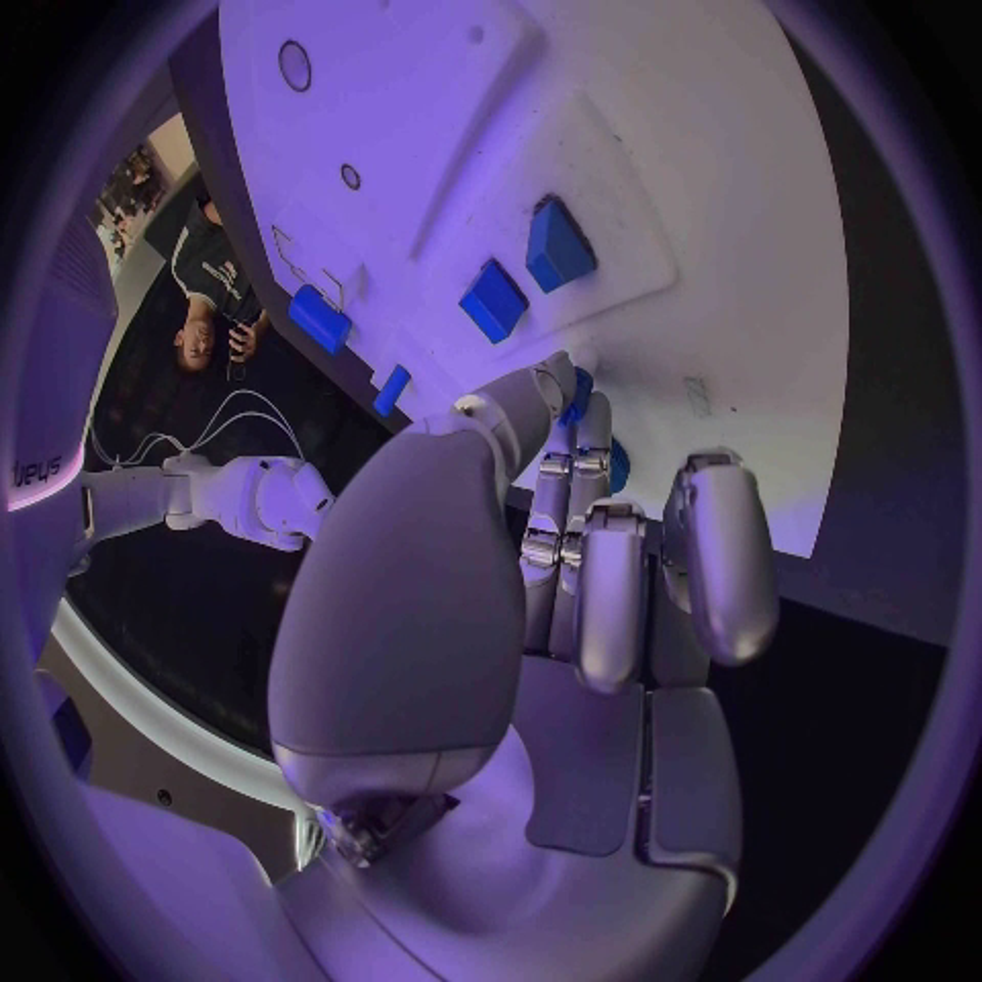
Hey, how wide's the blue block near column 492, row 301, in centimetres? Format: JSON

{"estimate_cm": 2.1}

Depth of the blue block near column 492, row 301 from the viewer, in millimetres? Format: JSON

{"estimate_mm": 97}

